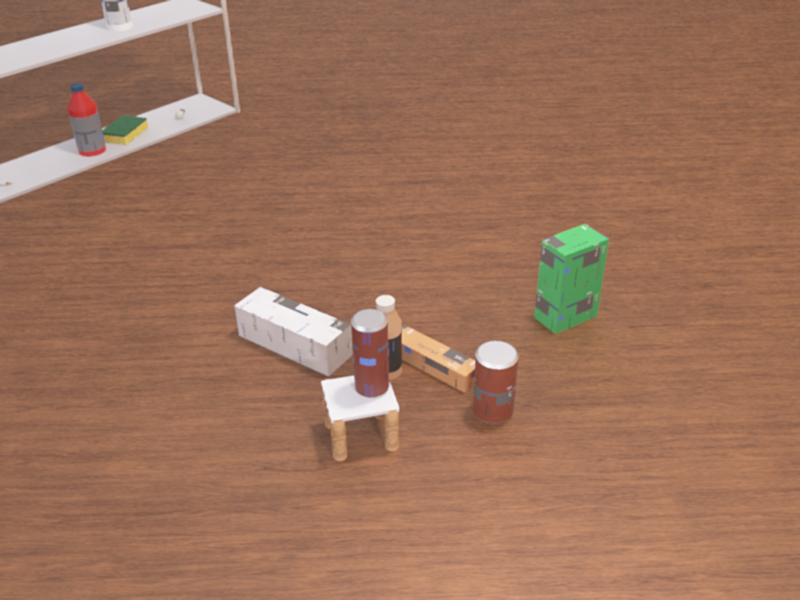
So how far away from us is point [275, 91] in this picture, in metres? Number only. 2.49
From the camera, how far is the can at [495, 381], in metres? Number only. 1.30
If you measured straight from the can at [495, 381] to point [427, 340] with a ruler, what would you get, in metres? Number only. 0.21
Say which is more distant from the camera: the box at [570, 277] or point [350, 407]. box at [570, 277]
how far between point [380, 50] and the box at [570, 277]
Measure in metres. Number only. 1.54
